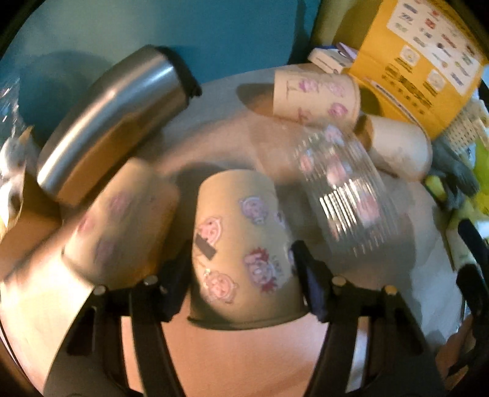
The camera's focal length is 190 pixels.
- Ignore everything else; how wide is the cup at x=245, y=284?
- roughly 0.052 meters
